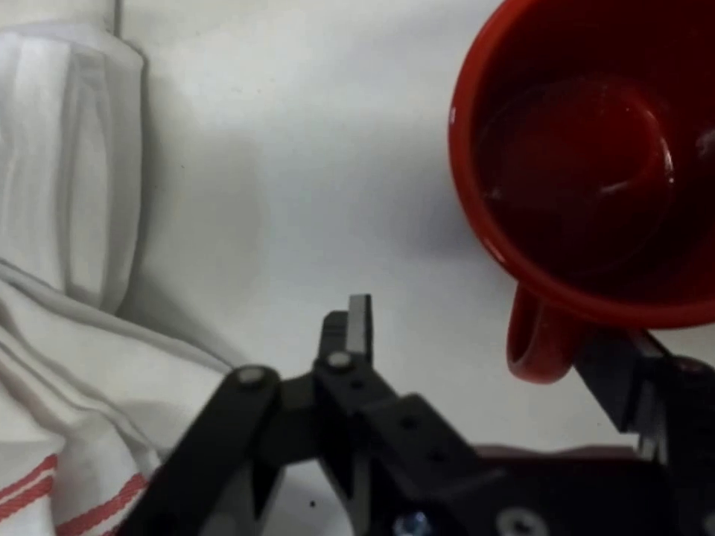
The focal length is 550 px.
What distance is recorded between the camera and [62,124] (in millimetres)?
192

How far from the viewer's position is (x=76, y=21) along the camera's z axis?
22.0 centimetres

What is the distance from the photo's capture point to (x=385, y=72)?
211 millimetres

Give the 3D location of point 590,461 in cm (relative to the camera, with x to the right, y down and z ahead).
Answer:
(4.1, 3.4, 9.6)

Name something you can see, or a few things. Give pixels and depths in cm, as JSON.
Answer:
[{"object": "red cup", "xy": [646, 161], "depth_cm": 17.2}]

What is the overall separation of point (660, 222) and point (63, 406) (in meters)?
0.230

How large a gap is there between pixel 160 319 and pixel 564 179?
0.168m

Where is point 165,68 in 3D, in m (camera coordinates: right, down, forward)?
(-0.080, -0.083, 0.230)

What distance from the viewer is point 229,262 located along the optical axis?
226 mm

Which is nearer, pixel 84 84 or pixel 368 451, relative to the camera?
pixel 368 451

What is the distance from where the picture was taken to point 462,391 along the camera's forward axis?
0.208 meters

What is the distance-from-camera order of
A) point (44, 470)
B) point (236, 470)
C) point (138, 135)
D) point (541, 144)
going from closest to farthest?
point (236, 470) → point (541, 144) → point (44, 470) → point (138, 135)

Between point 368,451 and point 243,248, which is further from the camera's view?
point 243,248

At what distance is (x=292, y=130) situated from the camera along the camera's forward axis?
0.220 meters

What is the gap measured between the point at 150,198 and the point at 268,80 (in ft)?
0.230

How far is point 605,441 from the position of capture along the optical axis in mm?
201

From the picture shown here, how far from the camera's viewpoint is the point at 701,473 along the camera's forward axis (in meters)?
0.083

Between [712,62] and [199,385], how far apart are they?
0.199 m
